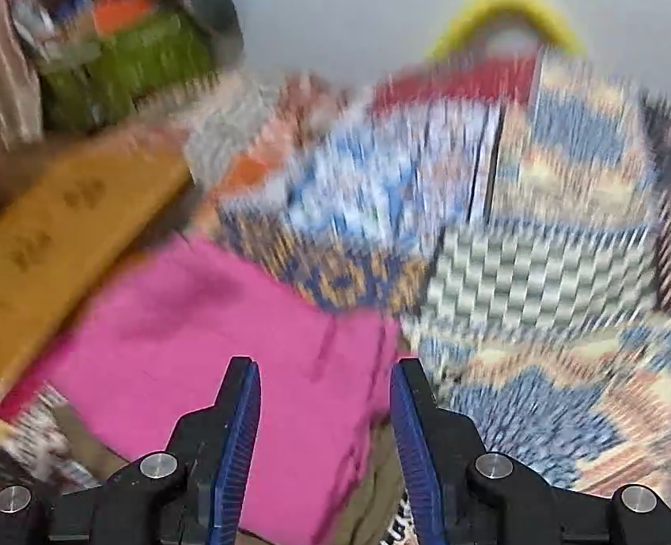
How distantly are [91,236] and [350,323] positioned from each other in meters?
0.49

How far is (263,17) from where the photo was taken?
1472 millimetres

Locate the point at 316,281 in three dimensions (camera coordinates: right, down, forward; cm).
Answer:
(-1.8, 0.8, 46.6)

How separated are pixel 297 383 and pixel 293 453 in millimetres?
55

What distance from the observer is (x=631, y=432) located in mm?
232

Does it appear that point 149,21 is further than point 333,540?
Yes

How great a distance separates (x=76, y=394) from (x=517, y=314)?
1.198 feet

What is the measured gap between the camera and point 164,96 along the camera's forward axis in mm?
1406

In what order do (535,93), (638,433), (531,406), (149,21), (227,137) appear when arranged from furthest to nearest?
1. (149,21)
2. (227,137)
3. (535,93)
4. (531,406)
5. (638,433)

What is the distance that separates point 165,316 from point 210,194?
1.563 ft

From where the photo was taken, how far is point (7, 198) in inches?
39.05

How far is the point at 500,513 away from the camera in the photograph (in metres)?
0.07

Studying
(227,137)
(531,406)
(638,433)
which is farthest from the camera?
(227,137)

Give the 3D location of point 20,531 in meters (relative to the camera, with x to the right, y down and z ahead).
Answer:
(-0.048, 0.041, 0.056)

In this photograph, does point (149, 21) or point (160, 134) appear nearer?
point (160, 134)

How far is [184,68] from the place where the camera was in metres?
1.45

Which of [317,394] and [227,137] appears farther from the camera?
[227,137]

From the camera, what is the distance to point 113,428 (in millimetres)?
305

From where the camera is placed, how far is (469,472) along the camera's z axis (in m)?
0.07

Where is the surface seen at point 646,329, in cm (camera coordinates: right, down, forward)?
(22.3, 4.2, 29.8)

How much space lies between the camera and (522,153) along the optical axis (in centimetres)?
49.6

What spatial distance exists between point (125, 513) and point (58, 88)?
5.715 ft

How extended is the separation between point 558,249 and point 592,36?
1.05 meters
